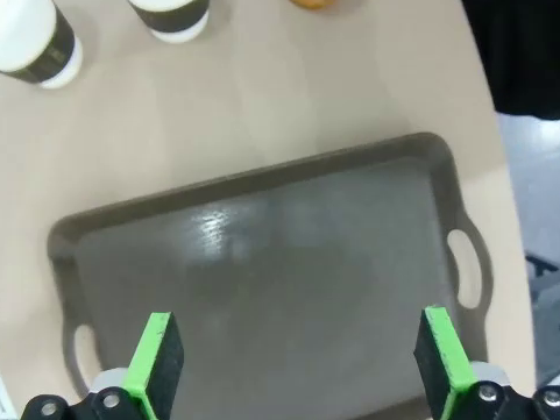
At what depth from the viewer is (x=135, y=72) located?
375 mm

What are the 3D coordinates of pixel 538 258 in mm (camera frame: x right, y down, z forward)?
(851, 166, 1210)

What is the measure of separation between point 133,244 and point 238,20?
0.236 meters

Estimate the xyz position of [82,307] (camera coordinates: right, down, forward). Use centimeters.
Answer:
(-18.6, 9.1, 35.9)

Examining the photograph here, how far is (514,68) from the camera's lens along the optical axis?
44.5cm

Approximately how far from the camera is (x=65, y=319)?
34.0 centimetres

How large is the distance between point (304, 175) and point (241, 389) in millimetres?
217

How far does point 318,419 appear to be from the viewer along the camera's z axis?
15.68 inches

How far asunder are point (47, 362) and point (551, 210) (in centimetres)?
172.9

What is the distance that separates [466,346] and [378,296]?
11.8 cm

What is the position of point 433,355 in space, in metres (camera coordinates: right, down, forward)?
(0.043, 0.042, 0.110)

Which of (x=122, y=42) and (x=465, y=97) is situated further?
(x=465, y=97)

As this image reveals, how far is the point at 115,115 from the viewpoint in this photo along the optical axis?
0.374m

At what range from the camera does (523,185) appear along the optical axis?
56.79 inches

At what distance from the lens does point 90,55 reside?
0.370 metres

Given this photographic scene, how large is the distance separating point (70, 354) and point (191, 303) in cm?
12.5

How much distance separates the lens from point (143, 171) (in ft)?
1.241

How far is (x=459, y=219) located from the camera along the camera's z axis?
0.386 m

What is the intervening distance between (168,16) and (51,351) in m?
0.337
